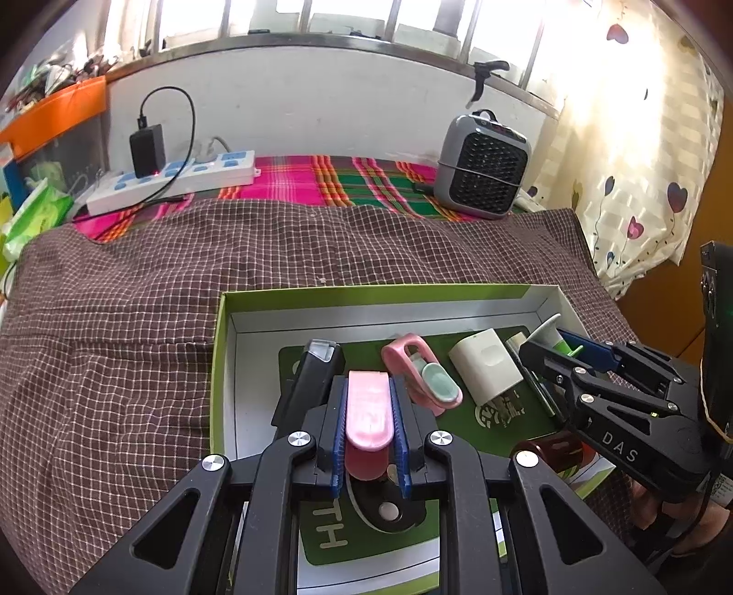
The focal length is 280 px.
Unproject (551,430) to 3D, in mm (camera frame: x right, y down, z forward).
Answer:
(125, 80, 147)

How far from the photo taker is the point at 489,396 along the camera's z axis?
0.458 ft

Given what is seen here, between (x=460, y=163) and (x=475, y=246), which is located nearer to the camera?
(x=475, y=246)

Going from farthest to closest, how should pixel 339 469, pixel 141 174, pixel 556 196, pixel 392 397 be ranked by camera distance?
pixel 556 196 > pixel 141 174 > pixel 392 397 > pixel 339 469

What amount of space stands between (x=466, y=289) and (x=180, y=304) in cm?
18.5

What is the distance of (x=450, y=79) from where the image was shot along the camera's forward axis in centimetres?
34.8

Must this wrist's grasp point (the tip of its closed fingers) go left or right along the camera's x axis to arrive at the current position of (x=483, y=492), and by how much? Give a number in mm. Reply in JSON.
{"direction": "right", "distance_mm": 28}

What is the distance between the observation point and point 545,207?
0.51 metres

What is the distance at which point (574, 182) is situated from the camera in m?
0.41

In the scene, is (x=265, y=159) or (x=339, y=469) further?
(x=265, y=159)

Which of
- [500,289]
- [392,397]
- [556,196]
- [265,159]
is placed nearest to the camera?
[392,397]

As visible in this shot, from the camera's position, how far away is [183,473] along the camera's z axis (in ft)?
0.32

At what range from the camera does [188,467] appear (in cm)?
9.9

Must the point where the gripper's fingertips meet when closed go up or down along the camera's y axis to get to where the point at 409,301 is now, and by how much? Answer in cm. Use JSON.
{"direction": "up", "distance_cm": 4.0}

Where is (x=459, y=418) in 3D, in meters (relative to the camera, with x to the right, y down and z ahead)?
(0.053, 0.061, 0.145)

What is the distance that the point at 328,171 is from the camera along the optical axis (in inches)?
14.27

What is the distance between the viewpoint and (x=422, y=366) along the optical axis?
5.53 inches

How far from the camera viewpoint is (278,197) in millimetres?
290

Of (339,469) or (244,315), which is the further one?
(244,315)

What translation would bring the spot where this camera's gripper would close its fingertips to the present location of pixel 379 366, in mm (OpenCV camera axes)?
(8, -3, 27)

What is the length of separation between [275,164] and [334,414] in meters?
0.39

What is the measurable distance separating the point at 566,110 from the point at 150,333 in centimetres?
69.8

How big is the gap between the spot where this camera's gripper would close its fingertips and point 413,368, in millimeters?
26

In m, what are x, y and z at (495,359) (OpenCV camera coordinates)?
(0.076, 0.029, 0.151)

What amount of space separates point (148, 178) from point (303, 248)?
26.4 cm

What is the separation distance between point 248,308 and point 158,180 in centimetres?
27.5

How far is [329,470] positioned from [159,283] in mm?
174
